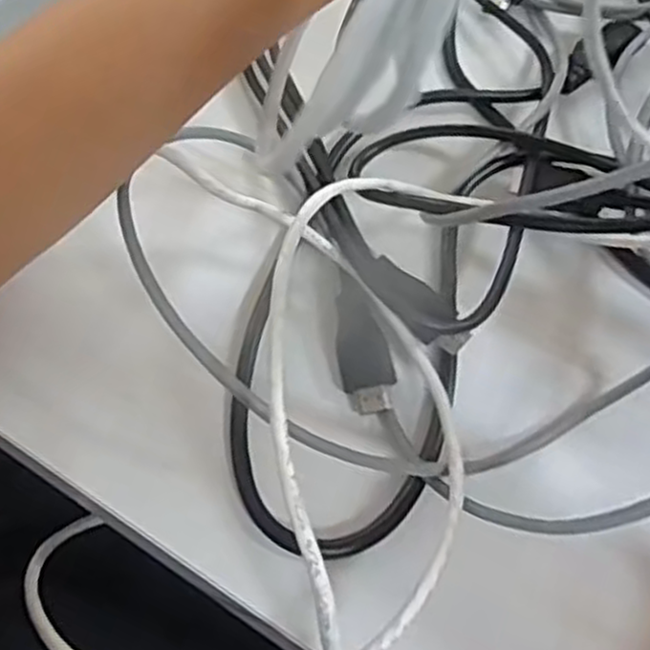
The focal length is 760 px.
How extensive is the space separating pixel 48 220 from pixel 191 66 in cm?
7.8

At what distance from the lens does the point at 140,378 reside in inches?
11.71

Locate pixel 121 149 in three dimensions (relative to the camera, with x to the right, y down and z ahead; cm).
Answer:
(-6.6, -5.8, 23.3)

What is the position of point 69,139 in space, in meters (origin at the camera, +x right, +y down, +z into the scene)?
(-0.077, -0.056, 0.213)

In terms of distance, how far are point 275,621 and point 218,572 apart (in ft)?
0.081

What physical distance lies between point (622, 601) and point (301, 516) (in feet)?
0.451

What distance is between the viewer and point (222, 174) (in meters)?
0.344

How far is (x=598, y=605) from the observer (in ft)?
1.007

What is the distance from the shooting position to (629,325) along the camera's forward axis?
358 millimetres

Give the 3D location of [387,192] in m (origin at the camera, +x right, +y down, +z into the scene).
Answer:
(0.023, -0.057, 0.323)

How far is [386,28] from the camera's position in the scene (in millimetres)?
145

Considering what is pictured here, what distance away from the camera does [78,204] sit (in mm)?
248

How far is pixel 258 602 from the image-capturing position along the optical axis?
282 mm

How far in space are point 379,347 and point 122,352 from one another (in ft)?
0.331

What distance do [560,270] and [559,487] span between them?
101 mm

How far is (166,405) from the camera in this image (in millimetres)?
299

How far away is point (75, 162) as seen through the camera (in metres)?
0.223
